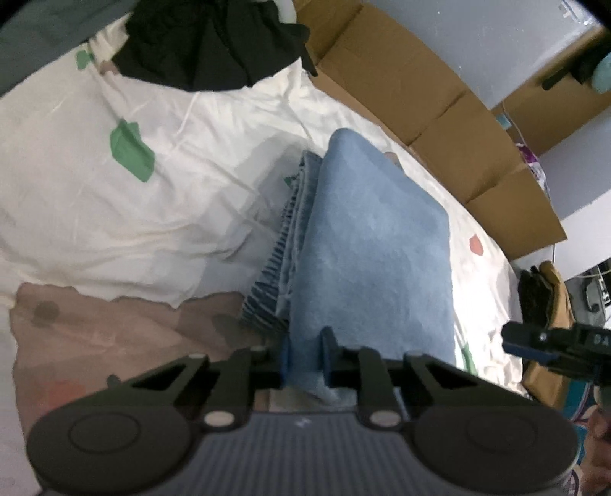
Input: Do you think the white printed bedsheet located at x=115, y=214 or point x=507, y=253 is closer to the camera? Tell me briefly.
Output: The nearer one is the white printed bedsheet located at x=115, y=214.
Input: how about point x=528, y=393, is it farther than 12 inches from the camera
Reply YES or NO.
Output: YES
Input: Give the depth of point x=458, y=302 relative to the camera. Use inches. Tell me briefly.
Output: Somewhere near 16.0 inches.
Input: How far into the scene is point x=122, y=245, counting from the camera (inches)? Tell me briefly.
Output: Roughly 7.5 inches.
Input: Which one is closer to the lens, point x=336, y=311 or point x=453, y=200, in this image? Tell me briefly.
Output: The closer one is point x=336, y=311.
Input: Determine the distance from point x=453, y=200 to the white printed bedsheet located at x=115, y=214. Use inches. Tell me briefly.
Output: Around 24.7 inches.
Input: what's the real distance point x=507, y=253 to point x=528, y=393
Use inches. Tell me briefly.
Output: roughly 14.7 inches
